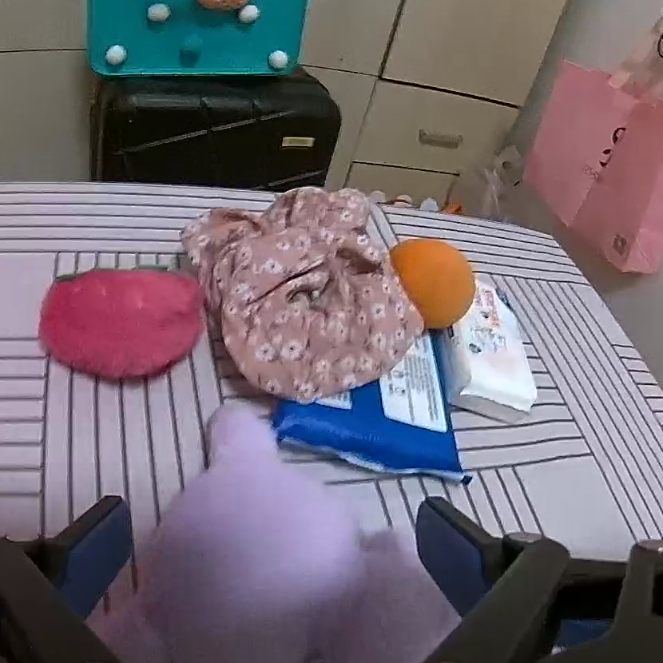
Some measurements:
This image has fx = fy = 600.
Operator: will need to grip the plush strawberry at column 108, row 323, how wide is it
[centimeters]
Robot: Something like 4.1 cm.
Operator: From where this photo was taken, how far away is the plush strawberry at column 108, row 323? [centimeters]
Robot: About 21.3 cm from the camera.
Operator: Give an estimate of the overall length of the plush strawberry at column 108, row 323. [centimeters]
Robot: around 6.4 cm
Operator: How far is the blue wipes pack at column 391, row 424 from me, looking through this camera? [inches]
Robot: About 9.2 in from the camera.
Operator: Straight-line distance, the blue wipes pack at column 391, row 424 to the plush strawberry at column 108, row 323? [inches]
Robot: 4.6 in or so.
